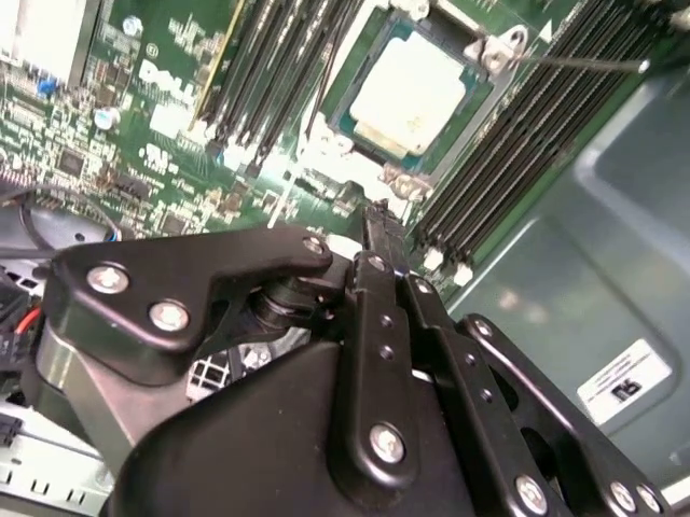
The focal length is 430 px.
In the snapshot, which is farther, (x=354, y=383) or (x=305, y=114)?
(x=305, y=114)

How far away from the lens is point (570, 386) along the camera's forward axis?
16.3 centimetres

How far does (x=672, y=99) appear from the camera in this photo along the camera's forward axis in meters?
0.184

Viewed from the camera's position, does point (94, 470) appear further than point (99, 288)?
Yes

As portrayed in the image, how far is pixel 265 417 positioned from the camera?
0.066 meters

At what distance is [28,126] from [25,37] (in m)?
0.045

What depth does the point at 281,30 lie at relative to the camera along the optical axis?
18.5 cm

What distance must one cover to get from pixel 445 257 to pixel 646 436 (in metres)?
0.122

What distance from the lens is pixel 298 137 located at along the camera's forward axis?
0.693 feet

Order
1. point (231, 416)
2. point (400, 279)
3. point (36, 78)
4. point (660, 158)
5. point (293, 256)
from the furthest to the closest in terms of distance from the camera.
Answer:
1. point (36, 78)
2. point (660, 158)
3. point (400, 279)
4. point (293, 256)
5. point (231, 416)

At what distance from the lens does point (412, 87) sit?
0.192 metres

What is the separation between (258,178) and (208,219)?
0.038 meters

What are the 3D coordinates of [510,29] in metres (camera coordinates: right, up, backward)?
(0.073, 0.099, -0.185)

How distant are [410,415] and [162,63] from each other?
0.630ft

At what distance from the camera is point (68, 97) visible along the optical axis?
0.202 m

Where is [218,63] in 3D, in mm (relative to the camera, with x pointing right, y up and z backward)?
(-57, 87, -192)

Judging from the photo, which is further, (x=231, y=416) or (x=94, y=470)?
(x=94, y=470)

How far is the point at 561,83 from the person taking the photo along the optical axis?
0.643 ft

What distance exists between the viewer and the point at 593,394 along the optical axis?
153mm

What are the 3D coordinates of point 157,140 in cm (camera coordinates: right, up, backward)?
(-9.3, 5.7, -21.3)

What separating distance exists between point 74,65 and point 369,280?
6.77 inches

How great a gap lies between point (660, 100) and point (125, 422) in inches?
9.29

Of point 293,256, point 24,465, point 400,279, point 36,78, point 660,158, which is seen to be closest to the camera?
point 293,256
